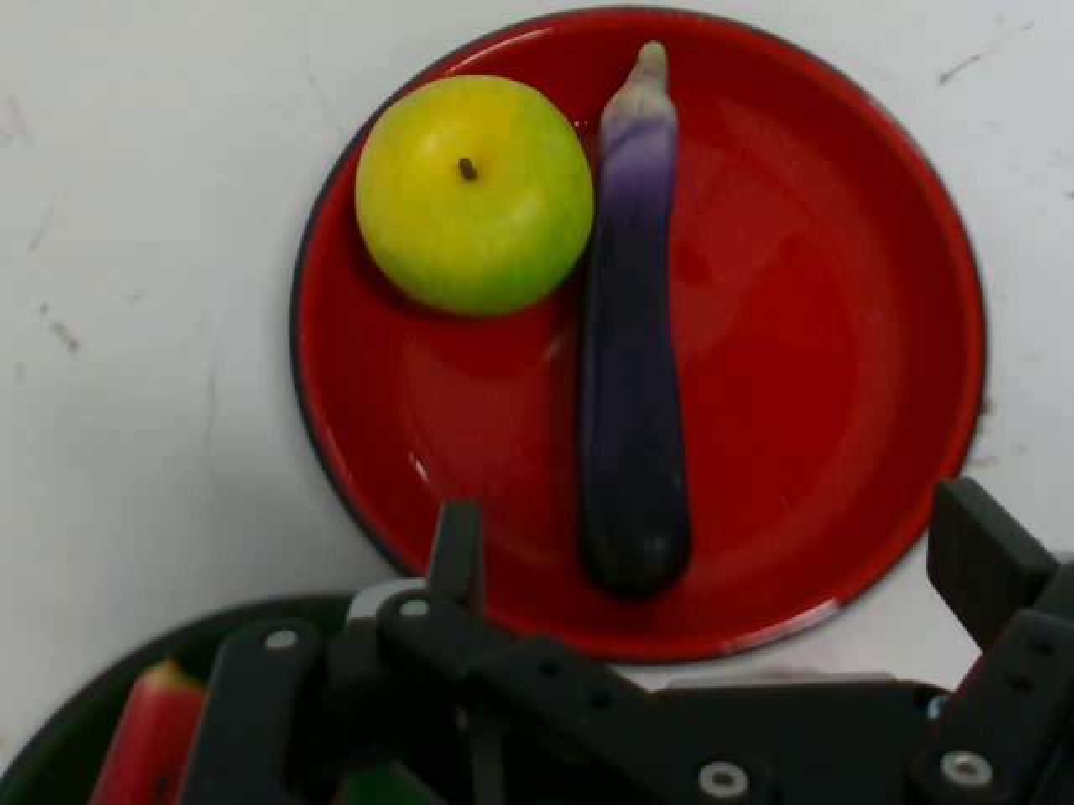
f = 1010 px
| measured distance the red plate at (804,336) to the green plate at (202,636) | 22.9 cm |
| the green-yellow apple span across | 7.8 cm |
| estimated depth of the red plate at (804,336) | 37.2 cm |
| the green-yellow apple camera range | 31.9 cm |
